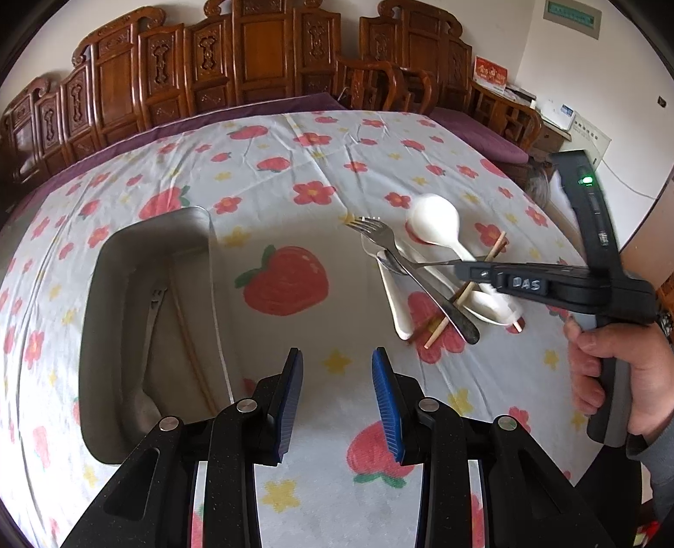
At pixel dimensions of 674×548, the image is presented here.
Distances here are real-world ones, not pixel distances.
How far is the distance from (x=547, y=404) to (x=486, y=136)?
110.8cm

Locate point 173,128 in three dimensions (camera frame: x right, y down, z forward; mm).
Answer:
(-643, -588, 782)

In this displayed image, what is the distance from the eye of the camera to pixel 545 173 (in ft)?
3.999

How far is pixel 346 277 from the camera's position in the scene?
245mm

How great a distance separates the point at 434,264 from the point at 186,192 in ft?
1.102

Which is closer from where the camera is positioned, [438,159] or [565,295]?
[565,295]

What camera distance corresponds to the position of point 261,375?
0.181 m

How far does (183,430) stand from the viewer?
0.061 m

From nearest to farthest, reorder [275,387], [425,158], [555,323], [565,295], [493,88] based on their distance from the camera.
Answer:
[275,387] → [565,295] → [555,323] → [425,158] → [493,88]

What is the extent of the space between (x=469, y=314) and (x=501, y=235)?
14.4 centimetres

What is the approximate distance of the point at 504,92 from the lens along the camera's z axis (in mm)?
1130

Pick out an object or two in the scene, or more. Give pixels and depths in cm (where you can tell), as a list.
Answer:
- white spoon [434,219]: 28.8 cm
- chopstick [188,336]: 19.2 cm
- metal fork [373,232]: 25.5 cm
- metal tray [122,255]: 20.1 cm
- cabinet [548,140]

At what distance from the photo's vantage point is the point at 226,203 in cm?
30.3

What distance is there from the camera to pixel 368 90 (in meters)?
0.766

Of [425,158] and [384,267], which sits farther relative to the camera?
[425,158]

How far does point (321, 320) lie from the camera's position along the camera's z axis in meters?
0.215

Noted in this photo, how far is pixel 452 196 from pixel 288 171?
24.2 cm

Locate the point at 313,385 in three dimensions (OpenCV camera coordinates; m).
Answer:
(-0.017, 0.081, 0.180)
